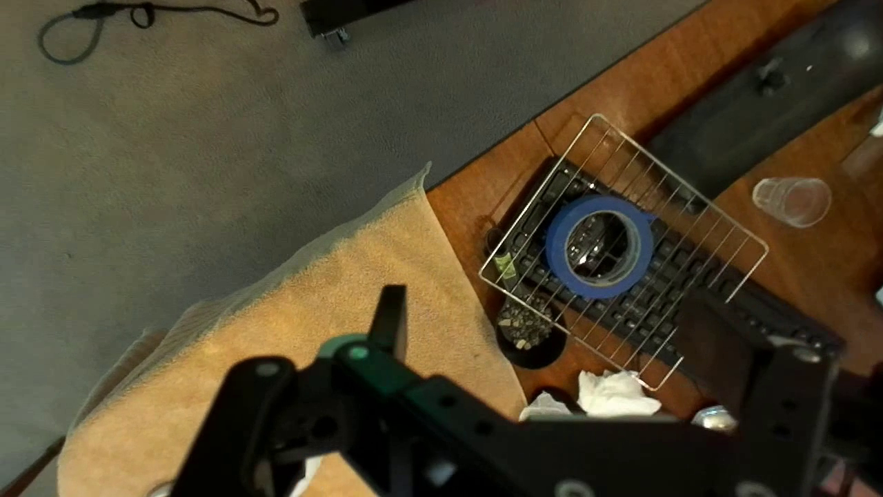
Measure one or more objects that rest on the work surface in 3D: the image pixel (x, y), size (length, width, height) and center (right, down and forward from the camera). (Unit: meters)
- clear plastic cup: [797, 202], [0.058, 0.049, 0.050], [0.375, -0.053, 0.545] m

